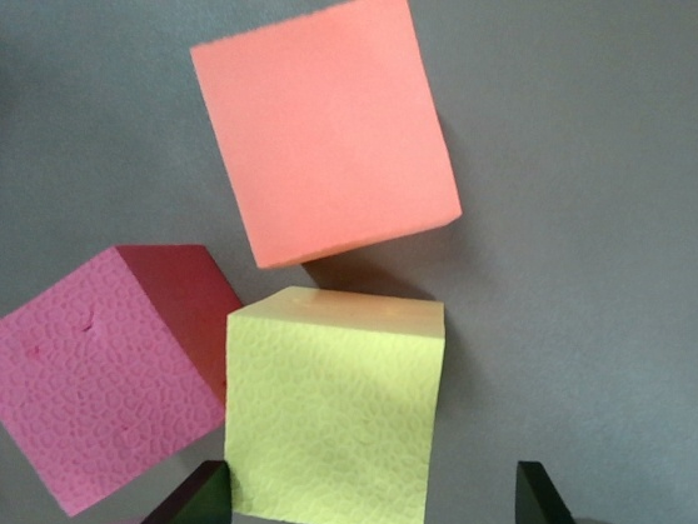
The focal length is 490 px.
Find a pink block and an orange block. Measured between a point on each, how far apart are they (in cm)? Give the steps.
Pink block: pixel (106, 369), depth ≈ 13.9 cm
Orange block: pixel (325, 124), depth ≈ 13.0 cm
Offset across the image ≈ 9.3 cm
Depth offset = 13.9 - 13.0 = 0.9 cm
Total distance = sqrt(offset across the image^2 + depth offset^2) = sqrt(9.3^2 + 0.9^2) = 9.3 cm
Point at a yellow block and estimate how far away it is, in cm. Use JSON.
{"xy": [335, 413], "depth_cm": 13.4}
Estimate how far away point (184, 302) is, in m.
0.155
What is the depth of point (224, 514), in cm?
14.5
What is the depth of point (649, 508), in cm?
20.2
